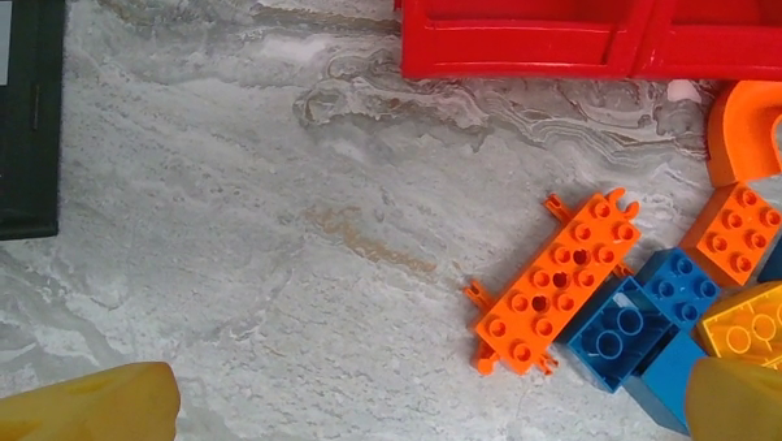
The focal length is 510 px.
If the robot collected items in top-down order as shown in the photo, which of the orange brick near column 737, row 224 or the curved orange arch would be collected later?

the orange brick

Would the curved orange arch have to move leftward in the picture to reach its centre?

yes

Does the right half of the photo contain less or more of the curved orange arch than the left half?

more

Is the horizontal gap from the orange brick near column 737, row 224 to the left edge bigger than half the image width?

yes

